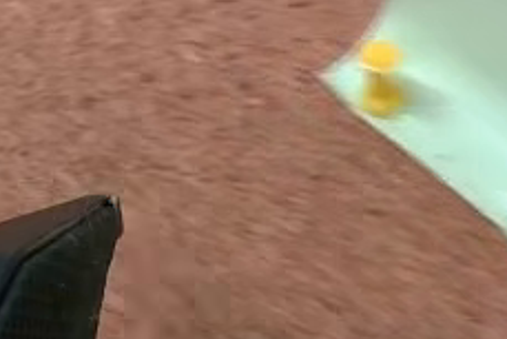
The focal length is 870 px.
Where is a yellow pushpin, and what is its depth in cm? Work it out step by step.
Location: (384, 98)
Edge pixels: (381, 40), (381, 116)
Apparent span = 116 - 40 = 76 px
Actual span ≈ 1.3 cm
Distance from the camera = focal length * actual span / apparent span = 870 * 1.3 / 76 = 14.9 cm
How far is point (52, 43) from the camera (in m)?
0.160
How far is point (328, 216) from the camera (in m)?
0.139
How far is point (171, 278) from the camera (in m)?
0.134
